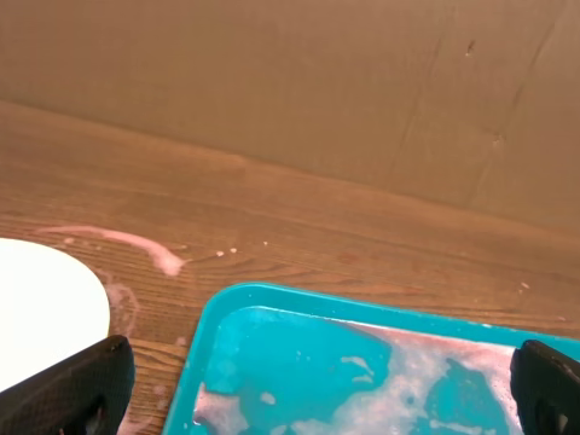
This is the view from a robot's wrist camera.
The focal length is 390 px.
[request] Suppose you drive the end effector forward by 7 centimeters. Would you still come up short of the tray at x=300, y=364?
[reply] yes
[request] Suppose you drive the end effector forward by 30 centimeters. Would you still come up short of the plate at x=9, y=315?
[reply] no
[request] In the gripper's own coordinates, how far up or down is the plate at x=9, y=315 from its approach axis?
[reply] down 10.1 centimeters
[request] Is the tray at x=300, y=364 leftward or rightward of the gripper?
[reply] left
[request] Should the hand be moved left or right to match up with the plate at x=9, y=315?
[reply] left
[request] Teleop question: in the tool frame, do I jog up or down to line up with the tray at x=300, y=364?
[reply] down
